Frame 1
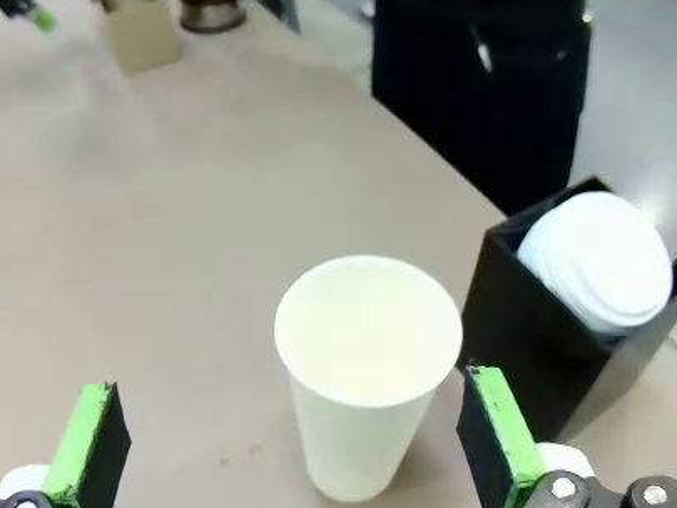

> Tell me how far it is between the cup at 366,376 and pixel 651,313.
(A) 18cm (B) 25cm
(A) 18cm
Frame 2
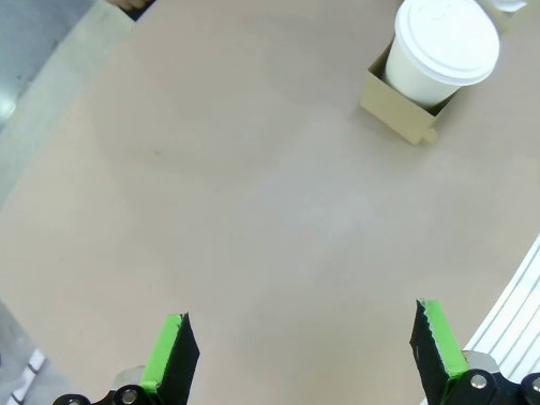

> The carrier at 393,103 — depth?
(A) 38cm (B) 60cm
(A) 38cm
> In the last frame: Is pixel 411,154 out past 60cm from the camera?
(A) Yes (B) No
(B) No
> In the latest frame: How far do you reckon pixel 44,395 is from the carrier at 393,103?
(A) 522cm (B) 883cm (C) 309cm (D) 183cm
(D) 183cm
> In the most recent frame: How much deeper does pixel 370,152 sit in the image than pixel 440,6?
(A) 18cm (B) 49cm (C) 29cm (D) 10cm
(A) 18cm
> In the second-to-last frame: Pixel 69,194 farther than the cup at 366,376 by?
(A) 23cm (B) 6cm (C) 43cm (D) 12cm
(A) 23cm
